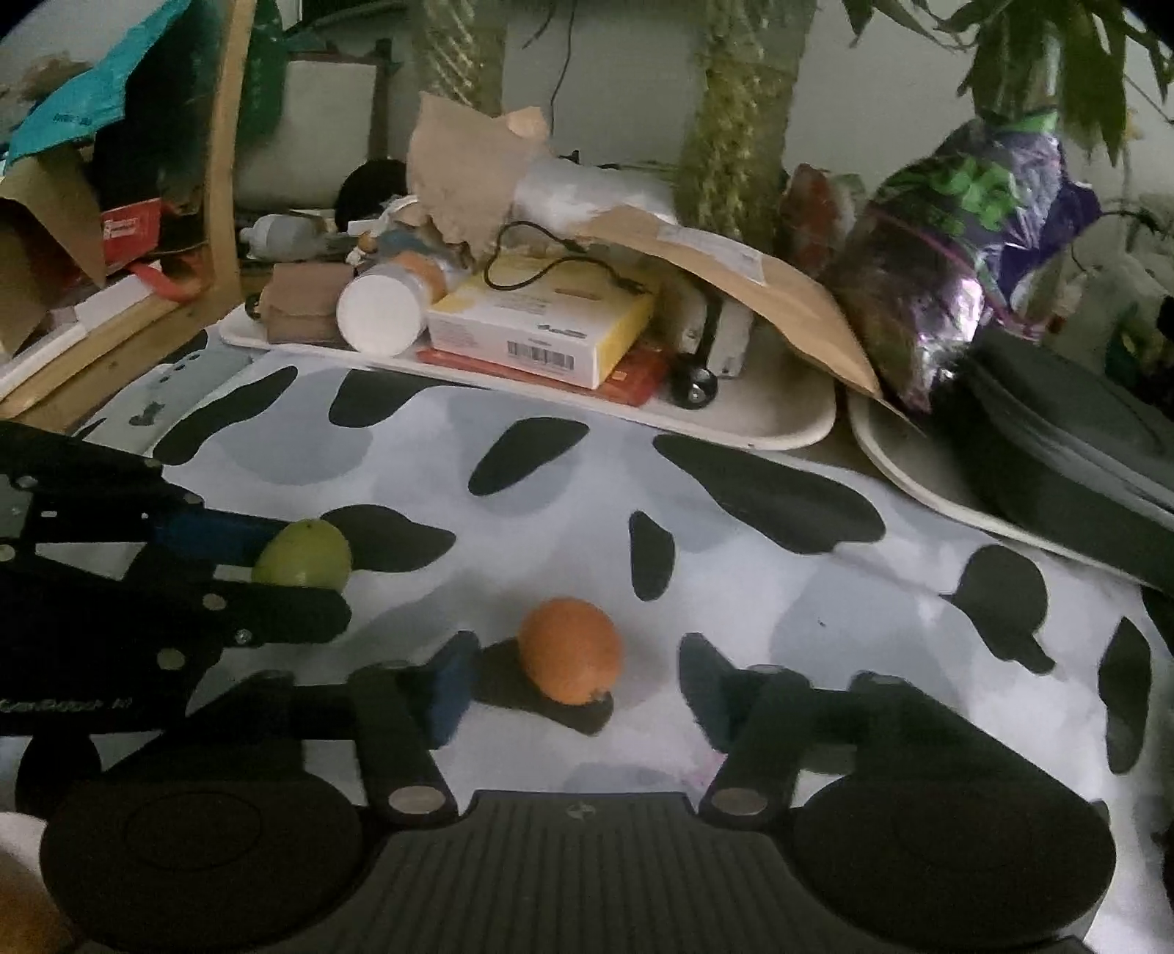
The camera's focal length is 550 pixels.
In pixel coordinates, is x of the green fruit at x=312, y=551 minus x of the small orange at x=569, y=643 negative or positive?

Negative

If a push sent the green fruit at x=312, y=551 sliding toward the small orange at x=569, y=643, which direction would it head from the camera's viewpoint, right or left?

Right

